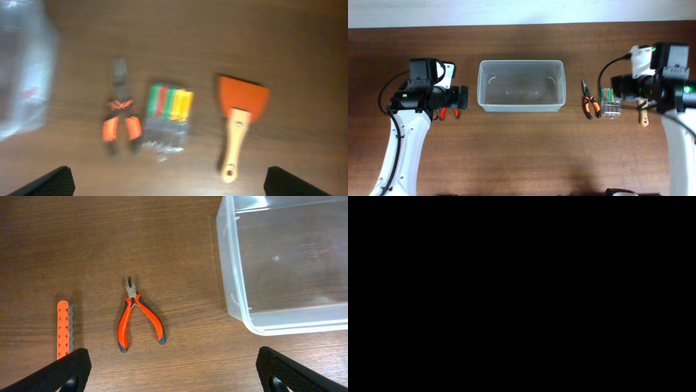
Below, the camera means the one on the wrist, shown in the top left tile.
From where this photo was taken, how far away is the wooden handle @ (238, 121)? -> 36.6 centimeters
Can you estimate how far the spot at (266, 151) is from the wooden handle @ (238, 121)? -> 8.5 centimeters
Compared to the spot at (68, 195), how much farther from the lens is the spot at (266, 151)? -> 29.5 centimeters
Please tell me the depth of the spot at (239, 162) as seen from the camera. -> 37.3 centimeters
Measure the spot at (239, 162) to the spot at (142, 69), straight line. -> 24.7 centimeters
How much distance separates the camera from the spot at (165, 26)? -> 38.2 centimeters
What is the distance between the camera and the spot at (256, 153)? -> 38.0 centimeters
What is the distance between the camera and the spot at (297, 100)? -> 40.8 centimeters
